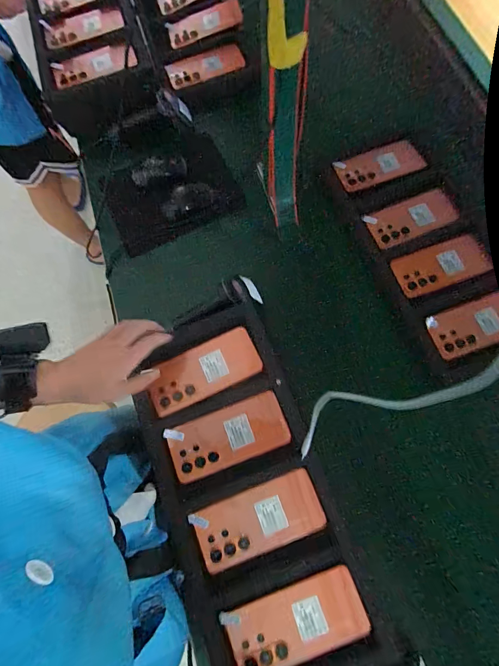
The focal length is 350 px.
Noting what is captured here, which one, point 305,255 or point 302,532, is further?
point 305,255

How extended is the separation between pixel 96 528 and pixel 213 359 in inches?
10.41

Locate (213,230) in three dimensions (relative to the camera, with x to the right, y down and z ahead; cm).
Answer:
(-7.0, -19.7, 66.3)

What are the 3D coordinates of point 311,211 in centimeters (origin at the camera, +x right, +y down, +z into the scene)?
(11.6, -22.6, 64.4)

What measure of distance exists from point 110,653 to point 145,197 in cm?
66.6

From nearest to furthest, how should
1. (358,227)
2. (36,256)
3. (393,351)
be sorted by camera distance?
(393,351)
(358,227)
(36,256)

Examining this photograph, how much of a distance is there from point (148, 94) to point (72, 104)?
16.0 cm

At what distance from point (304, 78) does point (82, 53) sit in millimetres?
529

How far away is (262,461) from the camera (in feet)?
1.584

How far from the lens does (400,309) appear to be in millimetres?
597

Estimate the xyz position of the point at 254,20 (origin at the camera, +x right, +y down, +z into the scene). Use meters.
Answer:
(0.011, -0.659, 0.728)

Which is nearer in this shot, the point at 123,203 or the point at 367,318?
the point at 367,318

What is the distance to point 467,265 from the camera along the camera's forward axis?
0.607 meters

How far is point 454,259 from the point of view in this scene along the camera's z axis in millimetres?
610

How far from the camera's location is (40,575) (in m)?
0.223

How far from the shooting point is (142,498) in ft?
1.414

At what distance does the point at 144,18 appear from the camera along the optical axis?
76.9 centimetres

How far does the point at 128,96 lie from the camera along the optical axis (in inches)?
27.19

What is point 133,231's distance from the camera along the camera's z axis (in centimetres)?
66.9

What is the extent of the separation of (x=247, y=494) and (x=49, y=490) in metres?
0.274

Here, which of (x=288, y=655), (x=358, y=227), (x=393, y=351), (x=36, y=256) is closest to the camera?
(x=288, y=655)

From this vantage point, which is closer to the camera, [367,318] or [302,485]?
[302,485]

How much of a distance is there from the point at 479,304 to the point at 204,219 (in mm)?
515
